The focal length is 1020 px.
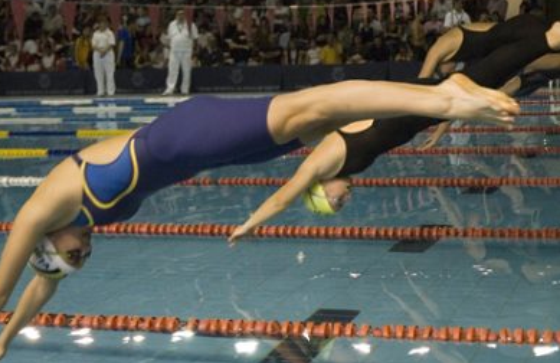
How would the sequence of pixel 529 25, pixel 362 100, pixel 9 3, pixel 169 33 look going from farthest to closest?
pixel 9 3, pixel 169 33, pixel 529 25, pixel 362 100

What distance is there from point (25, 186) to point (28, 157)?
86.4 inches

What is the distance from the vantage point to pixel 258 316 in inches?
176

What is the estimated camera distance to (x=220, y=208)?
7.11 meters

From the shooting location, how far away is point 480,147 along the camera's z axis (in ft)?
30.2

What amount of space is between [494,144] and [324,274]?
4.83m

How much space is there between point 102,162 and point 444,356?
59.5 inches

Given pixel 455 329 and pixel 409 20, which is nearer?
pixel 455 329

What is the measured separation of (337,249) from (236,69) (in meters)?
12.3

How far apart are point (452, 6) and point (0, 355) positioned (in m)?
14.0

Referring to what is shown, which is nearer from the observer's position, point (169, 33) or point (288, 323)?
point (288, 323)

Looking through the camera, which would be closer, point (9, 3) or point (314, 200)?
point (314, 200)

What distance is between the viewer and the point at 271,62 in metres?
18.2

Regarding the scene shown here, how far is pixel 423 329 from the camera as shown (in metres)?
3.96

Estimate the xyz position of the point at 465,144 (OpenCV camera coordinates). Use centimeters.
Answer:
(177, -35, 962)

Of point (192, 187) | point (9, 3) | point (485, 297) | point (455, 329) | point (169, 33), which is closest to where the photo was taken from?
point (455, 329)

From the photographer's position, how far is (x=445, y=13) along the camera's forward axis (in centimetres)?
1679

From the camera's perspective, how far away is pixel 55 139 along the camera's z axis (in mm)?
11983

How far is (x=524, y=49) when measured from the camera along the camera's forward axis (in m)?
5.47

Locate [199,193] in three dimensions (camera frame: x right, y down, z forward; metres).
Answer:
(-0.61, 0.09, 7.74)

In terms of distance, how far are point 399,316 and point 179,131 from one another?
63.5 inches

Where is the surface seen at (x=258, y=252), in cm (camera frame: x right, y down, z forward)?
(-12, 40, 570)

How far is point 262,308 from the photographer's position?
4580 mm
